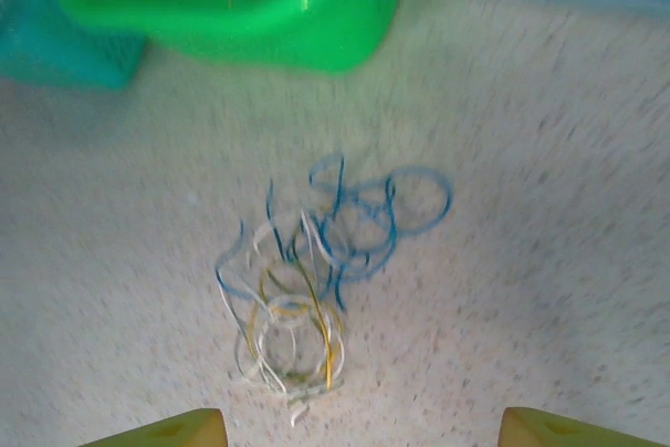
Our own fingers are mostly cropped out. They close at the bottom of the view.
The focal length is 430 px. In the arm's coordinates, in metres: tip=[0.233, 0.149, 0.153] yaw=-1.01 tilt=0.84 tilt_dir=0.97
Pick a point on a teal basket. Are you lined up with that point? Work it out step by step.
Teal basket: at (45, 49)
Spot straight below the gripper: (477, 412)
Gap right in the image ≈ -0.288 m
Gap up in the image ≈ 0.269 m
Image right, in the arm's axes = (cos(yaw), sin(yaw)) = (cos(-1.01), sin(-1.01)) = (0.532, -0.847)
Image up, in the arm's axes = (-sin(yaw), cos(yaw)) = (0.847, 0.532)
Move = gap right × image right + gap up × image up = -0.288 × (0.532, -0.847) + 0.269 × (0.847, 0.532) = (0.075, 0.387) m
Goal = tip + move = (0.233, 0.149) + (0.075, 0.387) = (0.308, 0.536) m
Distance to move = √(0.075² + 0.387²) = 0.394 m
Lined up (within 0.02 m)? 0.394 ≥ 0.02, so no
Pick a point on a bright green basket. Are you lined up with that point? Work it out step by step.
Bright green basket: at (327, 35)
Spot straight below the gripper: (477, 412)
Gap right in the image ≈ -0.056 m
Gap up in the image ≈ 0.209 m
Image right, in the arm's axes = (cos(yaw), sin(yaw)) = (cos(-1.01), sin(-1.01)) = (0.532, -0.847)
Image up, in the arm's axes = (-sin(yaw), cos(yaw)) = (0.847, 0.532)
Move = gap right × image right + gap up × image up = -0.056 × (0.532, -0.847) + 0.209 × (0.847, 0.532) = (0.147, 0.159) m
Goal = tip + move = (0.233, 0.149) + (0.147, 0.159) = (0.380, 0.308) m
Distance to move = √(0.147² + 0.159²) = 0.217 m
Lined up (within 0.02 m)? 0.217 ≥ 0.02, so no
